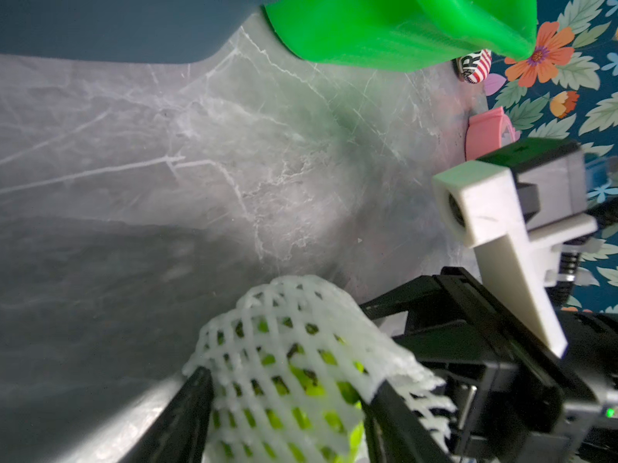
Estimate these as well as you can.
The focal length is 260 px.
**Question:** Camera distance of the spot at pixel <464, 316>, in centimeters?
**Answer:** 13.9 cm

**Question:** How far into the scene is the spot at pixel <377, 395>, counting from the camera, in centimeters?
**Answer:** 7.0 cm

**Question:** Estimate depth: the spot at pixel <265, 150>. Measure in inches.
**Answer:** 6.2 in

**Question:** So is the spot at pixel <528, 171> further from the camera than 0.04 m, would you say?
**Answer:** yes

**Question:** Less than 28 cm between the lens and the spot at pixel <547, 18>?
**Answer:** no

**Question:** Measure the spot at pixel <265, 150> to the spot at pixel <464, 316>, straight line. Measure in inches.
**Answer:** 5.5 in

